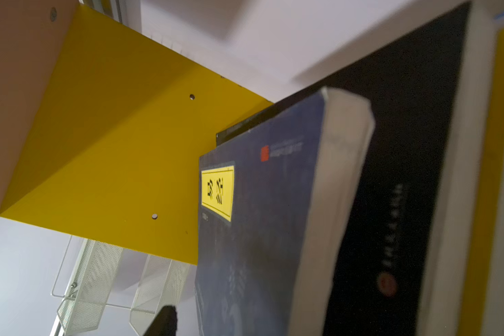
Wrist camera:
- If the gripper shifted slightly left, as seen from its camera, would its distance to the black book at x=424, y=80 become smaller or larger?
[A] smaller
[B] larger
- B
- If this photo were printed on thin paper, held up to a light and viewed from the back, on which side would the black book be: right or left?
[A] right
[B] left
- B
